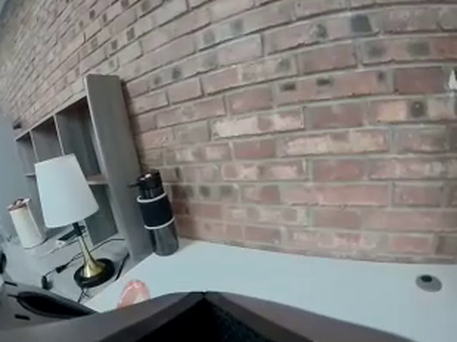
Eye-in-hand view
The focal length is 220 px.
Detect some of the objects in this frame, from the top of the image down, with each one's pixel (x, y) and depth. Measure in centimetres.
gray cubby shelf: [96, 128], 60.3 cm
white lampshade lamp: [65, 196], 52.5 cm
black bottle: [154, 202], 60.9 cm
white paper towel roll: [28, 233], 88.9 cm
pink object: [134, 292], 20.2 cm

